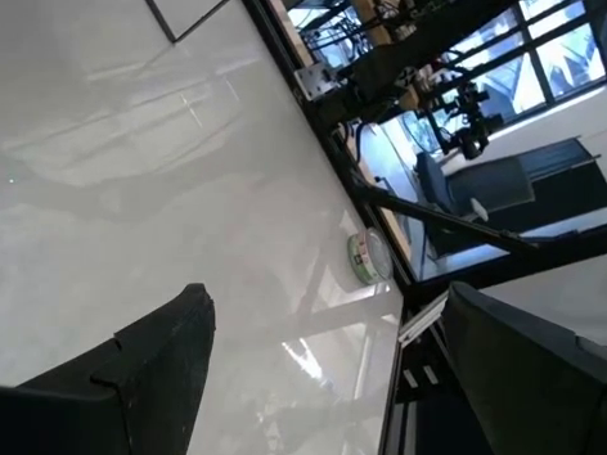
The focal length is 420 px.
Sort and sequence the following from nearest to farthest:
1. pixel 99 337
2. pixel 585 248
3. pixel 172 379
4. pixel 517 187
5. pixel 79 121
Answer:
pixel 172 379 → pixel 99 337 → pixel 79 121 → pixel 585 248 → pixel 517 187

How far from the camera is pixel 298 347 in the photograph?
0.453 metres

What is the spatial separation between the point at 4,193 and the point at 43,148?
0.047 meters

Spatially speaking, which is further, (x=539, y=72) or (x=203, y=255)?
(x=539, y=72)

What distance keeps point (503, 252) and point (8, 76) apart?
0.751 metres

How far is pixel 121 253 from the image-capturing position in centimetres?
30.4

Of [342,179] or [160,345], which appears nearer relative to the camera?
[160,345]

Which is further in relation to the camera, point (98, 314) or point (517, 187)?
point (517, 187)

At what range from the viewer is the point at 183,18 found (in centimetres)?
49.3

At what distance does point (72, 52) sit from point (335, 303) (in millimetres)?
407

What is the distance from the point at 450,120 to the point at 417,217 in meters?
1.769

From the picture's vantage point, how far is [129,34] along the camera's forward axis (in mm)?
401

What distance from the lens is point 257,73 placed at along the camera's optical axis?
24.38 inches

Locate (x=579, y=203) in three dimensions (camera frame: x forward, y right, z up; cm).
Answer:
(291.8, 190.1, 16.4)

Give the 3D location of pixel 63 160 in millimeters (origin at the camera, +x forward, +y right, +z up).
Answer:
(291, -172, 48)

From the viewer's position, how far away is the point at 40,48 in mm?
307

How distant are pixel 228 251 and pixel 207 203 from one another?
0.168 feet

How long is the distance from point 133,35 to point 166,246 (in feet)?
0.722

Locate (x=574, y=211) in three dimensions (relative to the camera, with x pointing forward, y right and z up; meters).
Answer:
(2.910, 1.861, 0.110)

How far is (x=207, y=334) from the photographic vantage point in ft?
0.318

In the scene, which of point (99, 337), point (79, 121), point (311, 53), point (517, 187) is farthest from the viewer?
point (517, 187)

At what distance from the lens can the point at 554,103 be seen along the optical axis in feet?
10.850

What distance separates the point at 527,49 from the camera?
317.5 centimetres
